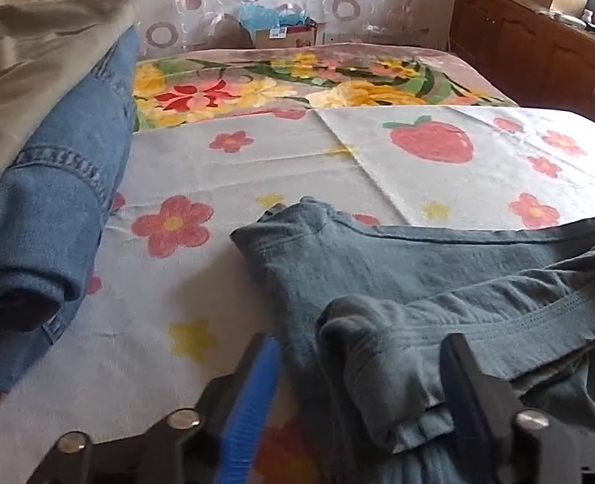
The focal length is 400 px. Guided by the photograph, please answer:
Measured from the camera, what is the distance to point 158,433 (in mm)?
72

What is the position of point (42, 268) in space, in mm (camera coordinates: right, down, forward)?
(-91, 8, 121)

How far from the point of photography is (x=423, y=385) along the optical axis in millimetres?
121

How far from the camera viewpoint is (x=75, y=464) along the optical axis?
62 millimetres

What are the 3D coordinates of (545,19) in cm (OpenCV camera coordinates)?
(103.1, -99.4, 130.2)

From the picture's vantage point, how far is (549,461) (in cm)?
5.3

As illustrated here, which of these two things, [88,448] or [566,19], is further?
[566,19]

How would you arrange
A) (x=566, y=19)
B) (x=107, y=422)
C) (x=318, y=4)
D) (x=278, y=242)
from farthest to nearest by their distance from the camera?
(x=318, y=4)
(x=566, y=19)
(x=278, y=242)
(x=107, y=422)

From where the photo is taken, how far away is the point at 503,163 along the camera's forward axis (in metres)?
0.31

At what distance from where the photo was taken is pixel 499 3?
5.023ft

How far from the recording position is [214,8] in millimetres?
1664

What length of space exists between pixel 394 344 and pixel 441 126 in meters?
0.28

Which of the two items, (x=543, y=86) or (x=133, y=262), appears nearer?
(x=133, y=262)

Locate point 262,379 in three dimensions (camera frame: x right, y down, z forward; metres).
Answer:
(-0.010, 0.035, 0.100)

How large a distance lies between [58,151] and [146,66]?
3.884ft

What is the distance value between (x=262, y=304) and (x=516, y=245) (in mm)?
158

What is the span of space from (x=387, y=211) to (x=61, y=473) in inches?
8.91

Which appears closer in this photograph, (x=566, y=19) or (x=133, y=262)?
(x=133, y=262)

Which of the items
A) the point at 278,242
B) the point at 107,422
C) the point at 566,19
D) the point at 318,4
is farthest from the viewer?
the point at 318,4

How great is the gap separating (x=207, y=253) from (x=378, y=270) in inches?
3.85

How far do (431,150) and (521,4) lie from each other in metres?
1.76

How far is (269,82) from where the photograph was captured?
3.517 feet

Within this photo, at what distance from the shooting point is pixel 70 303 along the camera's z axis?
0.18 m
